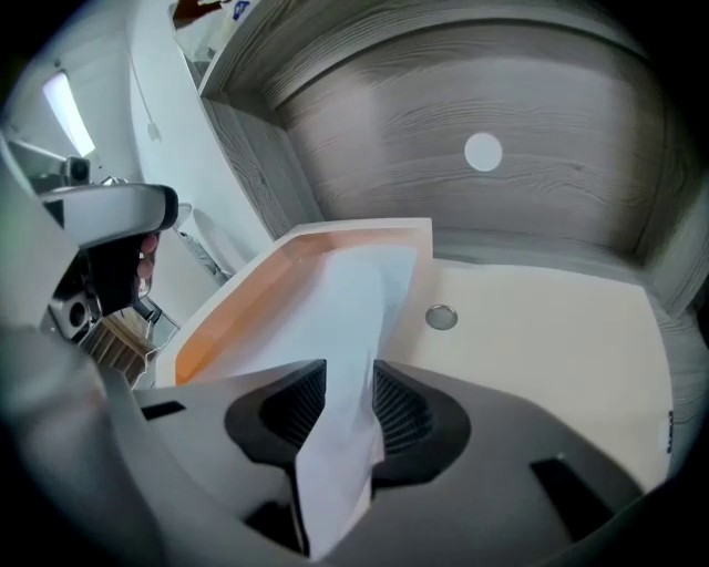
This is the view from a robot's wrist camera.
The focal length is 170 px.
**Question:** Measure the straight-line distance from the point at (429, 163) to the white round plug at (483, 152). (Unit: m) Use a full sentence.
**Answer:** Taking depth into account, the point at (429, 163) and the white round plug at (483, 152) are 0.074 m apart.

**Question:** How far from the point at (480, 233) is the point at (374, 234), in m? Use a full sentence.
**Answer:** Measured point to point, the point at (374, 234) and the point at (480, 233) are 0.171 m apart.

